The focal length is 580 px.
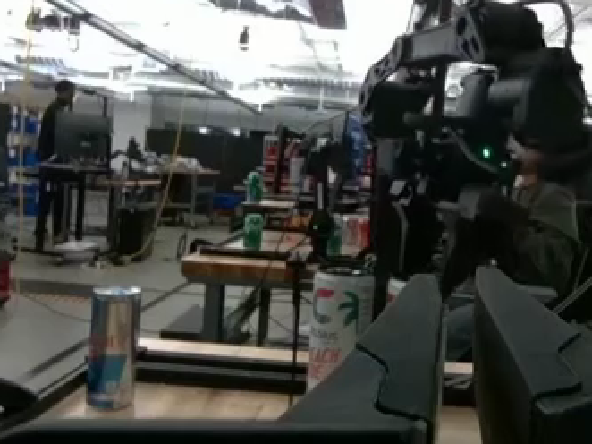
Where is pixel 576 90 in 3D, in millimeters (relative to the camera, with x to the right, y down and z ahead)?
(227, -107, 438)

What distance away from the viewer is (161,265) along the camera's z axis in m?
5.783

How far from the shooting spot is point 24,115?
5526mm

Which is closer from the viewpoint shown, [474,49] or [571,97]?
[571,97]

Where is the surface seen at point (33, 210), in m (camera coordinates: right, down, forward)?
(-2.376, -0.113, 5.744)

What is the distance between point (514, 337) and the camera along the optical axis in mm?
79

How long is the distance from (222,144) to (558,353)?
18.697 feet

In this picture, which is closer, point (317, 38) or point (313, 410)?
point (313, 410)

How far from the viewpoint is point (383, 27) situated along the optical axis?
16.933 ft

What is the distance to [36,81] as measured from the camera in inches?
223.45

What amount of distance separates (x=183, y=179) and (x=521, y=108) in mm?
5531

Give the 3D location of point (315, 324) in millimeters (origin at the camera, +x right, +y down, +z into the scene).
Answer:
(20, 95, 546)

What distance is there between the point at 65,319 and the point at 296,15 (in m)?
3.138

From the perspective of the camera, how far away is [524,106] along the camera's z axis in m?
0.432

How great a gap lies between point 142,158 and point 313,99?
169.1 cm

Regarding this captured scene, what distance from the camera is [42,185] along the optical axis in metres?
5.526

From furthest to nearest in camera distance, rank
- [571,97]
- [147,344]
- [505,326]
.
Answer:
[147,344]
[571,97]
[505,326]

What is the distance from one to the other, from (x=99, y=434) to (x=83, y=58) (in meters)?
6.092

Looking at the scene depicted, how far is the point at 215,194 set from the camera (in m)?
5.718

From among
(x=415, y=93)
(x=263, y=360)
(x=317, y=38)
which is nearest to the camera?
(x=415, y=93)

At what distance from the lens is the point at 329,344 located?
54.3cm

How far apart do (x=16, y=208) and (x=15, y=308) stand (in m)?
1.501

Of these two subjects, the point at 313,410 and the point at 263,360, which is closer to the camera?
the point at 313,410
